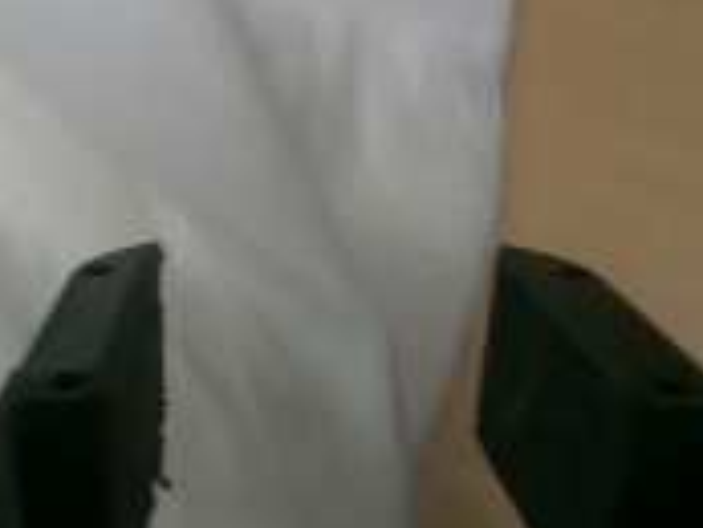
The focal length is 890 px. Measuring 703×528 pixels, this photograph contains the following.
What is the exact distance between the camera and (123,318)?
83mm

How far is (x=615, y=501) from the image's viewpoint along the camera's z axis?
79 millimetres

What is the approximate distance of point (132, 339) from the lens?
82 millimetres

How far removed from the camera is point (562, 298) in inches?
3.72

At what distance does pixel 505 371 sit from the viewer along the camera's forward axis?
0.105m

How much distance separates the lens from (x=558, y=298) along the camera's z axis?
0.310ft

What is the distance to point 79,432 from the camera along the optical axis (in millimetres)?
69

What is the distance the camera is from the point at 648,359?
83mm

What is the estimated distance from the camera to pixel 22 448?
0.069 m
